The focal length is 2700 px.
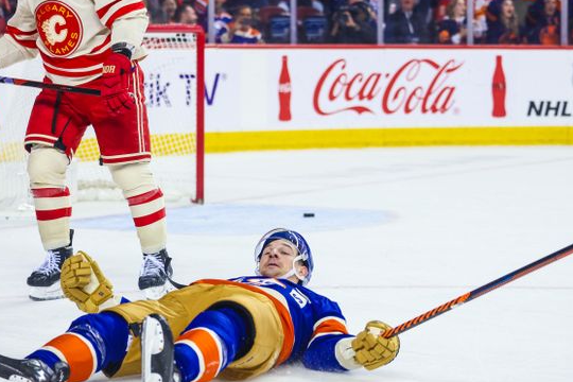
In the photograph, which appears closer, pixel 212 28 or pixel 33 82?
pixel 33 82

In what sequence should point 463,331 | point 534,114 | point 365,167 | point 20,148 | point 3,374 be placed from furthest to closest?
point 534,114 > point 365,167 > point 20,148 > point 463,331 > point 3,374

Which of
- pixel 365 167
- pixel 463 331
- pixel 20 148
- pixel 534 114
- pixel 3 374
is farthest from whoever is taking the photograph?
pixel 534 114

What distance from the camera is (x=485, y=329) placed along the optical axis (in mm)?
8126

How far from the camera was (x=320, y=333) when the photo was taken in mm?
6810

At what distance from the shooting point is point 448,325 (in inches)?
325

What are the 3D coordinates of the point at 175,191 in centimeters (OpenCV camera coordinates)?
(-63, 0, 1531)

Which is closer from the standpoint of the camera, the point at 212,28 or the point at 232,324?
the point at 232,324

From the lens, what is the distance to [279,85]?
74.8ft

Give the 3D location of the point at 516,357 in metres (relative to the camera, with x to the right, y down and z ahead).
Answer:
(0.63, 0.45, 7.35)

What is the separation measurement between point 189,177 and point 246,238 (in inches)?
154

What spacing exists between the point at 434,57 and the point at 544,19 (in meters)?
1.43

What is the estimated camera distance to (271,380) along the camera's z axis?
6.67 meters

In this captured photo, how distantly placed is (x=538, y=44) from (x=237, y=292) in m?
18.0

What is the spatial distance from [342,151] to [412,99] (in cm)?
126

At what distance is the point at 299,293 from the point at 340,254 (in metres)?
4.49

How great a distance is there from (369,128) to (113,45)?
14725 millimetres

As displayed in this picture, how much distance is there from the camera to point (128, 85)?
9.28 m

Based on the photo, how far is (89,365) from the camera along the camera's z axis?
6.09 meters

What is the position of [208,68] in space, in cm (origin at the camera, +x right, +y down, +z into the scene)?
(-63, -99, 2176)

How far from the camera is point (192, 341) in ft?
19.5

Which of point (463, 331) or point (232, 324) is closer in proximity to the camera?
point (232, 324)

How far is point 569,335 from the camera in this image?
26.0ft
